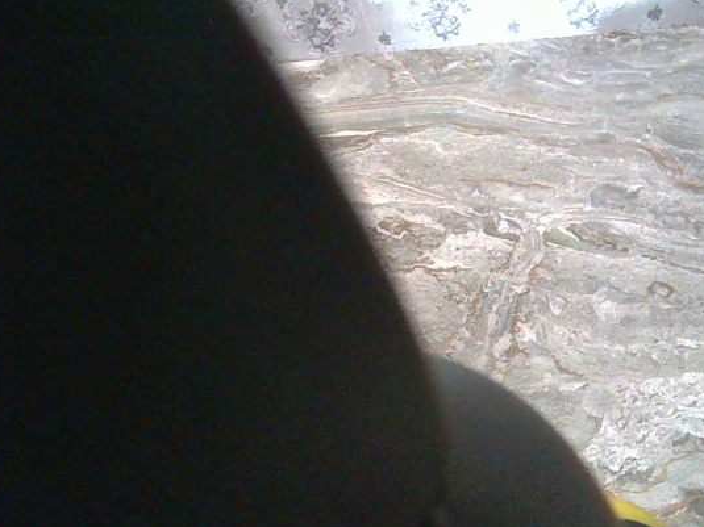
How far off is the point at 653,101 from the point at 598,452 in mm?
281

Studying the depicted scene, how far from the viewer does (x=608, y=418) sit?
273 millimetres

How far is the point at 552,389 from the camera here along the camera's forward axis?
11.28 inches

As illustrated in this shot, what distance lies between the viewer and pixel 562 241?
0.339 metres

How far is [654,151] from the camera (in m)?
0.367

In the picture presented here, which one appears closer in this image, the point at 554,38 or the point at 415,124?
the point at 415,124

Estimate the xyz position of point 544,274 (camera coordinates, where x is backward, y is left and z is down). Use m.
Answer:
(-0.329, -0.124, 0.007)

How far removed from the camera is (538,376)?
0.292m

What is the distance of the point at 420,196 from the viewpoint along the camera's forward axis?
1.259 feet

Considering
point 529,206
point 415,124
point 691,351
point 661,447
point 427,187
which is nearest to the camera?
point 661,447

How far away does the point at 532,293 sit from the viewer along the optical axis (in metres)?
0.323

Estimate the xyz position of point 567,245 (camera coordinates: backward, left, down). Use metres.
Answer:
(-0.337, -0.143, -0.012)

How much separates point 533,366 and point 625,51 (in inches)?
11.94

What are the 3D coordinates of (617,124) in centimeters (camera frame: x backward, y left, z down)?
(-38.8, -20.4, -10.7)

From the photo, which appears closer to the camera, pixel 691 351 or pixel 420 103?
pixel 691 351

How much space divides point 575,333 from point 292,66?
1.192 ft

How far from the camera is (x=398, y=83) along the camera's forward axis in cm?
46.1

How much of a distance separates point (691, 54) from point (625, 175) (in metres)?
0.150

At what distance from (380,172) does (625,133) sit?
187 millimetres

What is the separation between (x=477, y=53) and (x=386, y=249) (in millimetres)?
226

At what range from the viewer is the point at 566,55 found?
1.447ft

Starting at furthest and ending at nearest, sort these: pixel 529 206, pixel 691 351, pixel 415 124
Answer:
pixel 415 124, pixel 529 206, pixel 691 351

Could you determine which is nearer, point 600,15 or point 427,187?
point 427,187
